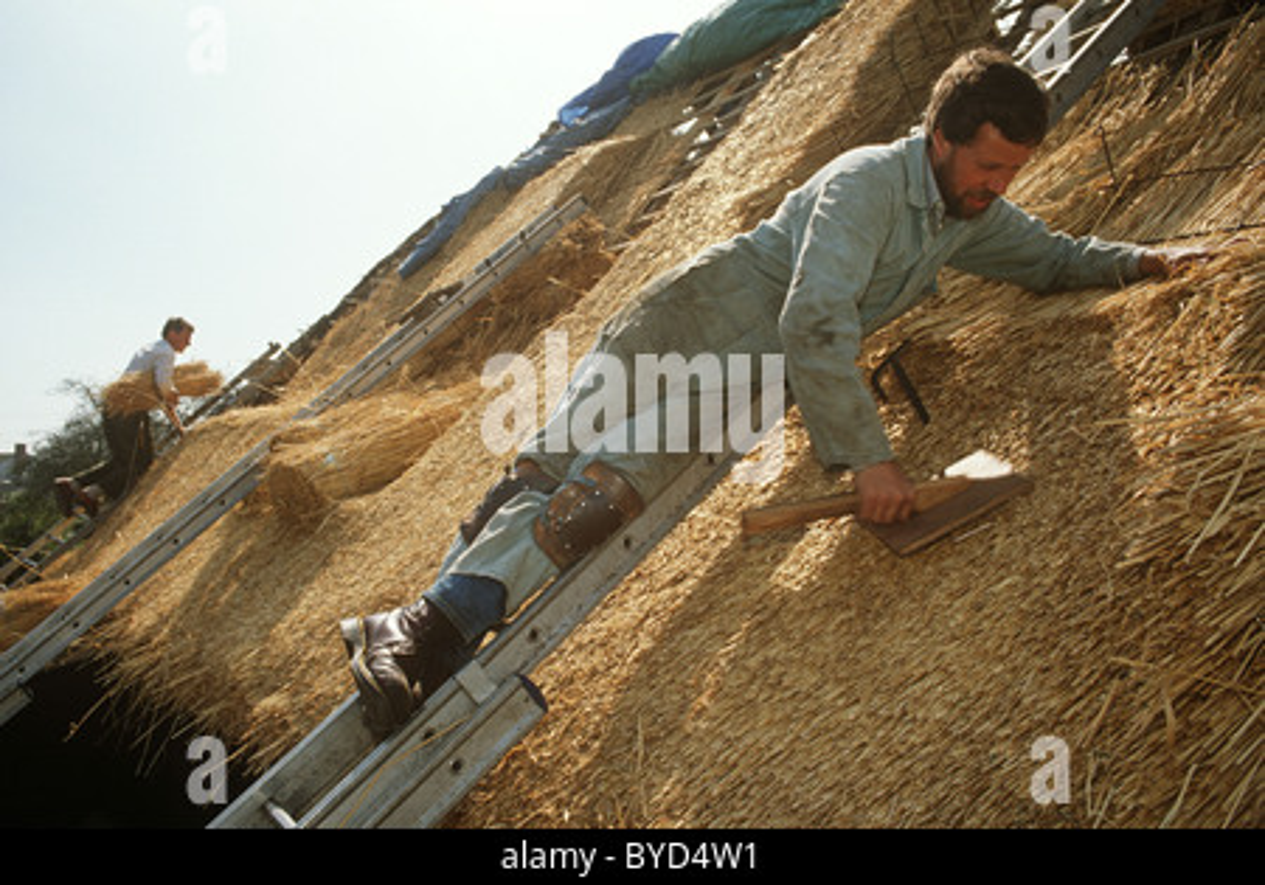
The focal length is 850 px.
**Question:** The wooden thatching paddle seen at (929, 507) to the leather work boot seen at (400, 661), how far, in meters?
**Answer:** 0.96

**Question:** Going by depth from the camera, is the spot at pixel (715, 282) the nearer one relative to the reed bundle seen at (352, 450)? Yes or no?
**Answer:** yes

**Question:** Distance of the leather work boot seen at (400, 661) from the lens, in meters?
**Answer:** 1.54

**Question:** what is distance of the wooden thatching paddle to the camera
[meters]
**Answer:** 1.41

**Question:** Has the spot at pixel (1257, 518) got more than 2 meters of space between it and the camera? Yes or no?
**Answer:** no

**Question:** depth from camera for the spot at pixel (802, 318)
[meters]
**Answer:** 1.45

